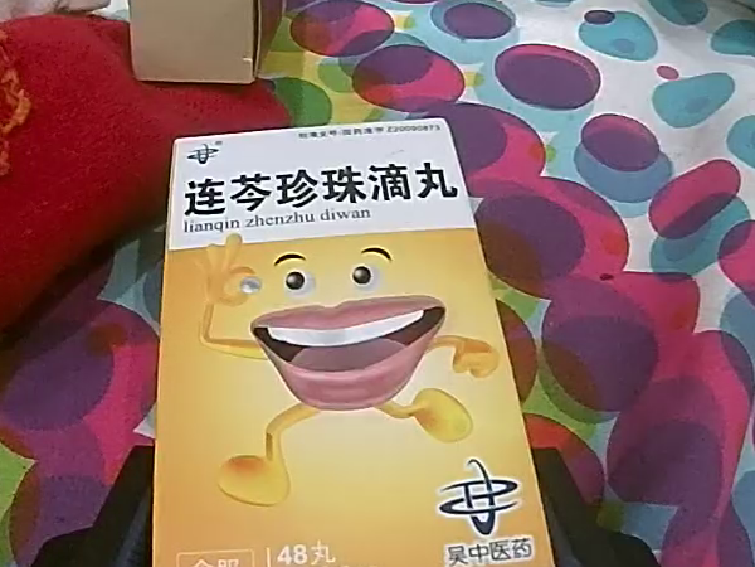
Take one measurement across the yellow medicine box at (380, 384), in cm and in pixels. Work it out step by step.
True size ≈ 4.9 cm
Edge pixels: (159, 399), (513, 375)
Apparent size = √((513 − 159)² + (399 − 375)²) = 355 px
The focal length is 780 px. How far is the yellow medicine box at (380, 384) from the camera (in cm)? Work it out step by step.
Distance from the camera = focal length × true size ÷ apparent size = 780 × 4.9 ÷ 355 = 10.8 cm
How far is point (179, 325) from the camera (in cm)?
11.1
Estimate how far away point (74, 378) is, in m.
0.14
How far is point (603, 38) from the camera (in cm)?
20.7
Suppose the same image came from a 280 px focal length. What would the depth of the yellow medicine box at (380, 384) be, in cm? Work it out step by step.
Distance from the camera = focal length × true size ÷ apparent size = 280 × 4.9 ÷ 355 = 3.9 cm
